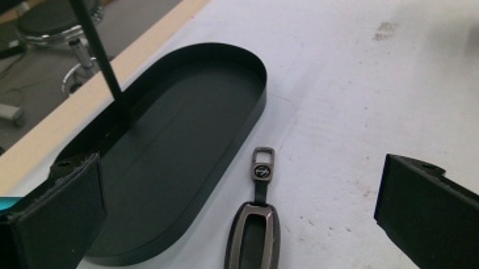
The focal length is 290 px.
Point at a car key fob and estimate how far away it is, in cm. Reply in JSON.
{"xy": [255, 236], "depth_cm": 23.0}
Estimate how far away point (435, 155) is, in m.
0.272
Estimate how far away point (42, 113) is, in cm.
143.5
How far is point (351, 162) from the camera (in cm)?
27.9
